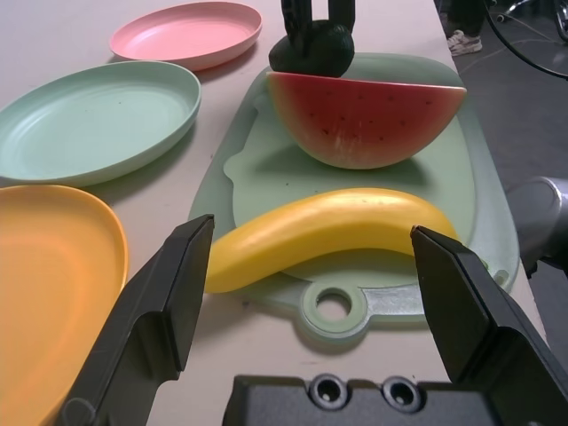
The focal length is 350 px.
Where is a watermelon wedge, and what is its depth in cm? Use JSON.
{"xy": [350, 123], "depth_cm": 24.2}
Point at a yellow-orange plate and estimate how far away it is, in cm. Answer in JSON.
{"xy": [64, 252], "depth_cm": 23.4}
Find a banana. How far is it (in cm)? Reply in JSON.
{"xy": [358, 217], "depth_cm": 19.6}
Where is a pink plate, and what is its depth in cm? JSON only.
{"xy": [198, 35], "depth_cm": 47.9}
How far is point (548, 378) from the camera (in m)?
0.067
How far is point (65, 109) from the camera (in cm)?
36.0
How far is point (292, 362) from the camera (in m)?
0.177
